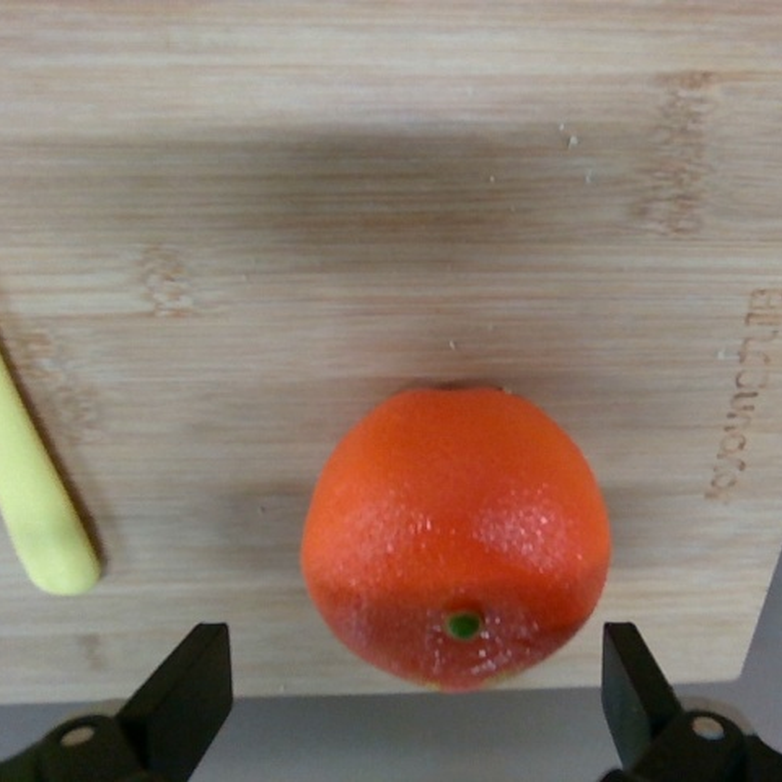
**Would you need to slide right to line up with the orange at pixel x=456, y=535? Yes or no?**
Yes.

